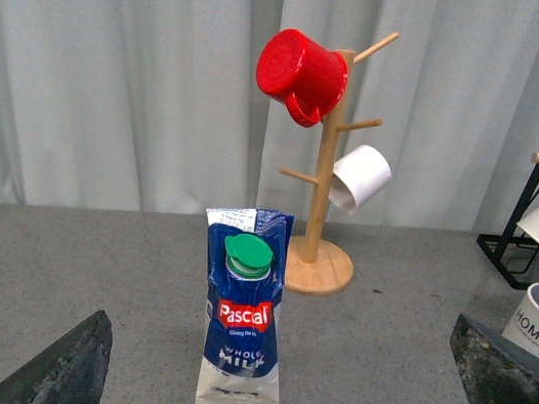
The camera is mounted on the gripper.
left-right and up-down from the gripper axis to the cup @ (300,74) (centimetres):
right: 4.7, up: 2.0
tool tip to the cup @ (300,74) along axis (centimetres):
34.2
